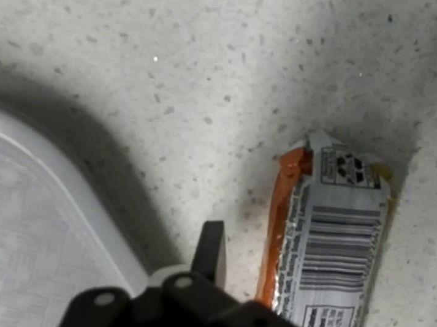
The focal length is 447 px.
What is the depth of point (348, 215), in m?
0.154
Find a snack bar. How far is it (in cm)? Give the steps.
Position in the image: (330, 246)
Endpoints: (268, 224), (379, 247)
Span in the image = sqrt((379 - 268)^2 + (247 - 224)^2) = 113 px
Real span ≈ 4.0 cm
Distance = focal length * real span / span in the image = 447 * 4.0 / 113 = 15.8 cm
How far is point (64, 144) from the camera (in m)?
0.147
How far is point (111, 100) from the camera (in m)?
0.158
